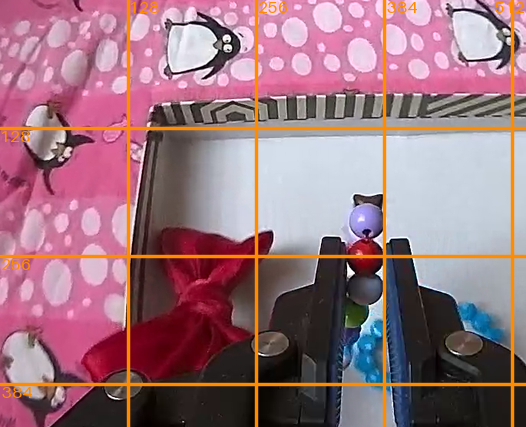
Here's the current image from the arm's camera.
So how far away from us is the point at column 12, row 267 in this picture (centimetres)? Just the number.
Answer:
24.6
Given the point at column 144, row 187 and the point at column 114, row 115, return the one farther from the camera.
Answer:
point at column 114, row 115
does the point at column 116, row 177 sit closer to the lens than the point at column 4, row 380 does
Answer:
No.
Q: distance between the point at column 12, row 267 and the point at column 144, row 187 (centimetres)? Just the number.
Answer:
10.0
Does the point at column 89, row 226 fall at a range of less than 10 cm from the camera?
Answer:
No.
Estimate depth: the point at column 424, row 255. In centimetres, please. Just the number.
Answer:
23.5
